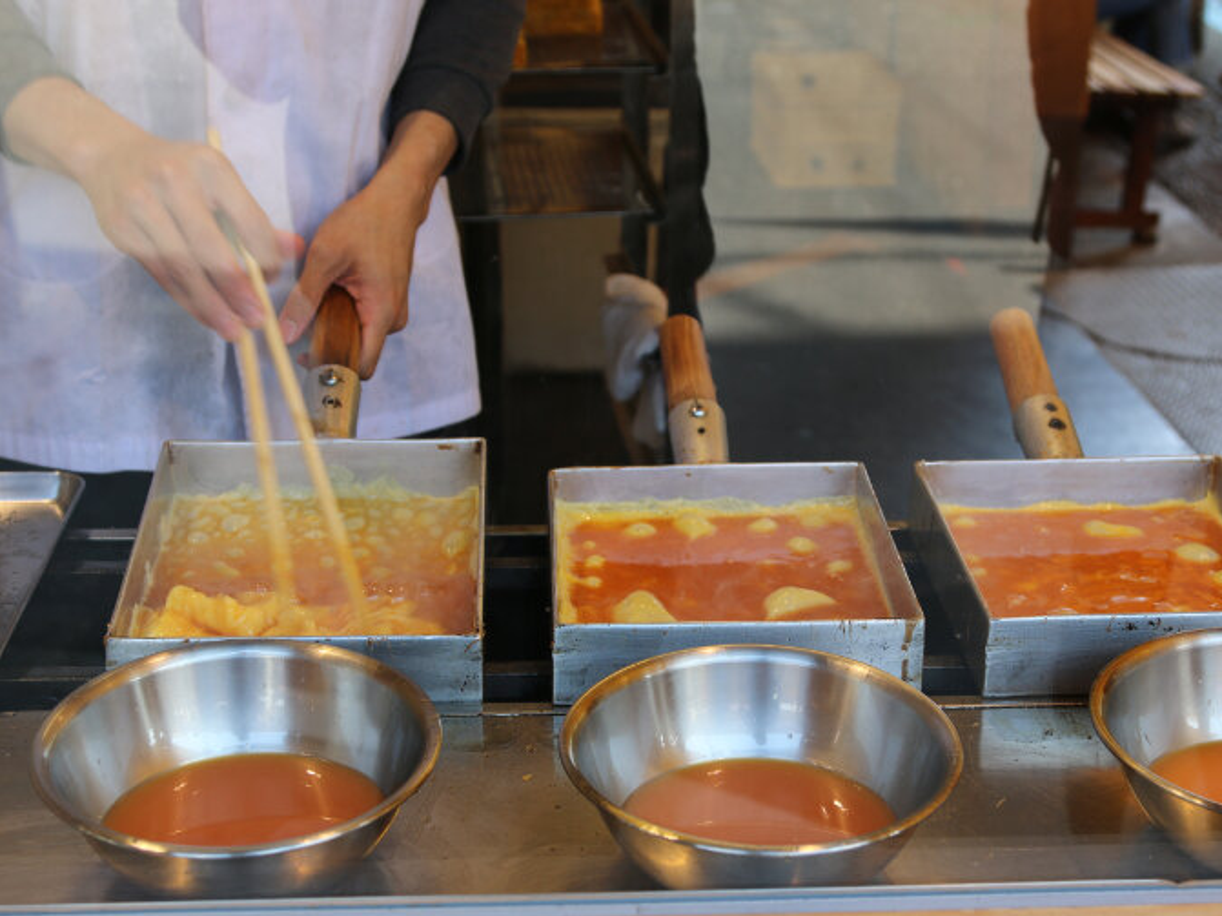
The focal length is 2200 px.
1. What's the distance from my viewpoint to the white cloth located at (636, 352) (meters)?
Around 1.801 meters.
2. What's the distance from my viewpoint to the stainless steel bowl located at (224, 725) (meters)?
Around 1.082 meters.
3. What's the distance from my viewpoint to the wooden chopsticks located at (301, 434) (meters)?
Around 1.244 meters.
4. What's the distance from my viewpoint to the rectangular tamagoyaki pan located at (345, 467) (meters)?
Around 1.262 meters.
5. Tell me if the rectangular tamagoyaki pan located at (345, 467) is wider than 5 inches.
Yes.
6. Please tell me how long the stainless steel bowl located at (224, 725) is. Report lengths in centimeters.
Around 19.7 centimeters.
